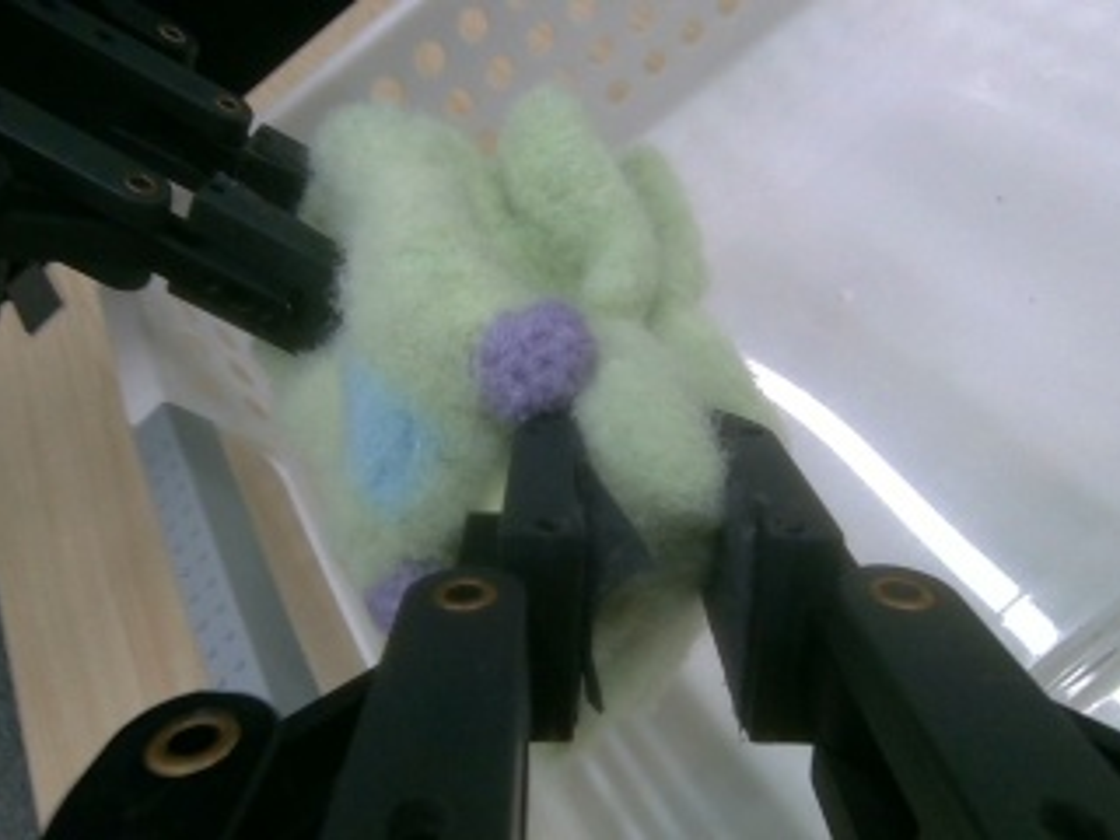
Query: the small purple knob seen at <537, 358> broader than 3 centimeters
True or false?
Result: false
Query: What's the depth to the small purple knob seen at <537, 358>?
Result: The small purple knob seen at <537, 358> sits about 91 millimeters away.
